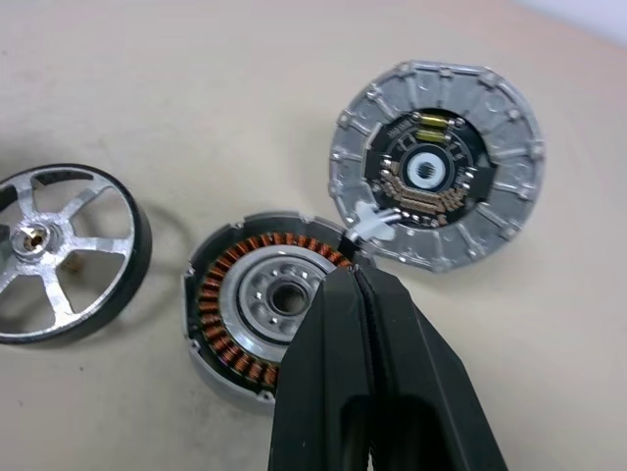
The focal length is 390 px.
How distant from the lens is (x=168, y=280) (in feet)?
0.65

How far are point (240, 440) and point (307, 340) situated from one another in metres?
0.11

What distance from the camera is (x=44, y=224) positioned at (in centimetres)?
16.9

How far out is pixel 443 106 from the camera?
0.529 feet

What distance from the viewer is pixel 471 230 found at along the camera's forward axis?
0.17 m

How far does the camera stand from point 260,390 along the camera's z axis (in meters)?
0.15

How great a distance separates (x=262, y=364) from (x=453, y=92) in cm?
13.4

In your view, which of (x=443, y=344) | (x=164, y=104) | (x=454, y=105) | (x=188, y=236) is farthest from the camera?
(x=164, y=104)

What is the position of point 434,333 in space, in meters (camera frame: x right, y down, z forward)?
(0.023, 0.018, 0.071)

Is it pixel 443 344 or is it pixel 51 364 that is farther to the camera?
pixel 51 364

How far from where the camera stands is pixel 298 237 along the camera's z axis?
0.645 feet

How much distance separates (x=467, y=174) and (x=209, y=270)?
0.401 ft

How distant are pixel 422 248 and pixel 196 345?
10.7cm

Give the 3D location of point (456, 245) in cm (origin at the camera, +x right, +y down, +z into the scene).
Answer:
(6.6, 0.5, 17.3)

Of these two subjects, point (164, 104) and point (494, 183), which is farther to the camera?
point (164, 104)

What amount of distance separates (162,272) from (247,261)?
52mm

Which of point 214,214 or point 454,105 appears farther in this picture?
point 214,214

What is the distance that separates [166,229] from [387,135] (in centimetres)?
12.9

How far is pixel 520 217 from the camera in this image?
0.519ft

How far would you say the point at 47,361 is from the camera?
164 mm

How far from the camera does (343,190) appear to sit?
190 mm

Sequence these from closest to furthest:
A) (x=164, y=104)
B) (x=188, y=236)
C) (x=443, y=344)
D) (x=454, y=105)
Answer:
(x=443, y=344) → (x=454, y=105) → (x=188, y=236) → (x=164, y=104)

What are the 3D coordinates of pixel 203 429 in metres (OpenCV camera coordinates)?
(-0.043, 0.080, 0.159)
